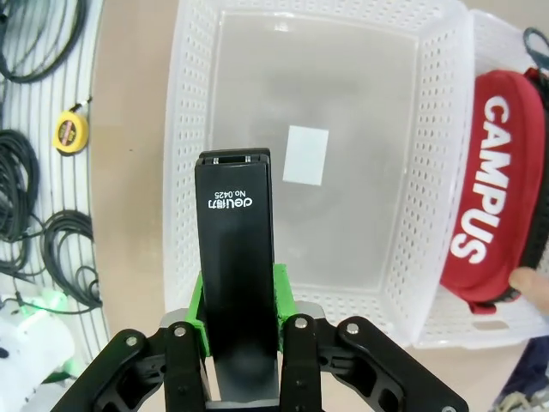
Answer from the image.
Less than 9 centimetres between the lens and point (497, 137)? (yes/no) no
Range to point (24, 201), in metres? 0.423 metres.
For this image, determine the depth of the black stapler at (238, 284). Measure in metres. Maybe 0.111 metres.
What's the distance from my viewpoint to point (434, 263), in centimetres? 22.0 centimetres or so.
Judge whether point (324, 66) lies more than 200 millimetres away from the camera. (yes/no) yes
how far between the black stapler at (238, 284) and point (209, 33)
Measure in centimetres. I get 21.8 centimetres.
